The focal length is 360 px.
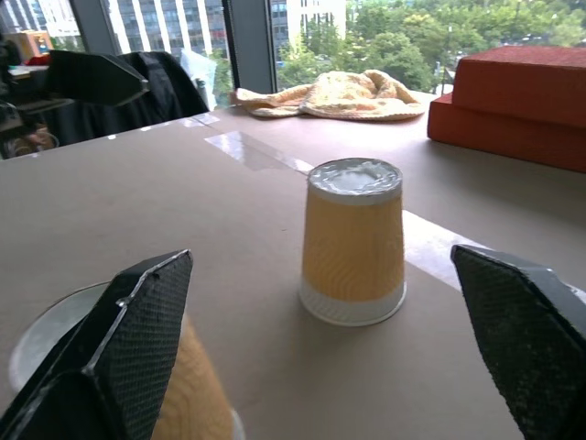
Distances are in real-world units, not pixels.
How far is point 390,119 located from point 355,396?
45.6cm

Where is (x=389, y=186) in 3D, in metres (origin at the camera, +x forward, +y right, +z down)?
(0.192, 0.054, -0.017)

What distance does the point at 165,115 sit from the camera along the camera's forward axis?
36.72 inches

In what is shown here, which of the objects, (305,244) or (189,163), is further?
(189,163)

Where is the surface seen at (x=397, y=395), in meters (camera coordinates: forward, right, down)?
(0.179, 0.055, 0.088)

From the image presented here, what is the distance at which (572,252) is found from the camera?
0.818ft

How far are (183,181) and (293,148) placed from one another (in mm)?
153

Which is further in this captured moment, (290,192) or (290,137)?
(290,137)

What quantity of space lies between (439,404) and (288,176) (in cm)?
28.3

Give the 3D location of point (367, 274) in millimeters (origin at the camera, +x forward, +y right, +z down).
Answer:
(202, 45, 31)

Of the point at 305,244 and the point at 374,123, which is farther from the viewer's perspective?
the point at 374,123

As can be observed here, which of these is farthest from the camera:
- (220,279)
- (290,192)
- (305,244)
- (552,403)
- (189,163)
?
(189,163)

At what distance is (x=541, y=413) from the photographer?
0.07 meters

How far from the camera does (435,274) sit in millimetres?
250

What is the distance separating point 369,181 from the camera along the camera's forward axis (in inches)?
7.91

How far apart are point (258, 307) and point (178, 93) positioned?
33.38 inches

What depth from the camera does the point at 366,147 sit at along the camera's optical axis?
1.531ft

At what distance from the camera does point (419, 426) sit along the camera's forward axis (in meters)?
0.16

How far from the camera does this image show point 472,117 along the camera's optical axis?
41.1 cm

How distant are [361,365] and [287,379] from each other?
4.1 cm

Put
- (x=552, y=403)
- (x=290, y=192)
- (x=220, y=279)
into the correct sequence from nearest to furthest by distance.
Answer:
(x=552, y=403), (x=220, y=279), (x=290, y=192)

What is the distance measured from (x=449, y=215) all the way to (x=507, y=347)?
0.25m

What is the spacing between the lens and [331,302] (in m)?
0.22
